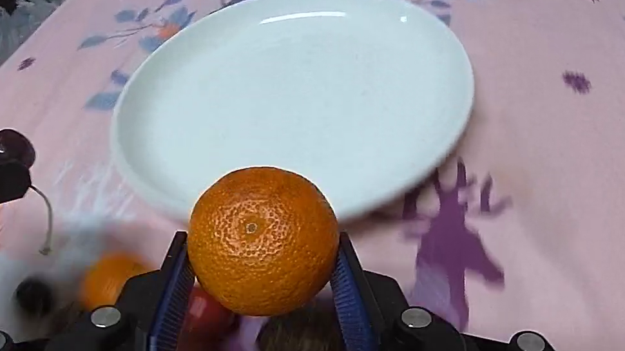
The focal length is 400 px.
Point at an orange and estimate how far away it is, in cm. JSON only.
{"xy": [264, 239], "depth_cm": 10.1}
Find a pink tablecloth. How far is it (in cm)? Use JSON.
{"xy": [602, 194], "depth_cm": 17.2}
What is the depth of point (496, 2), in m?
0.325
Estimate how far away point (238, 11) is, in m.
0.362
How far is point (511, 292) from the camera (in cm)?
15.9
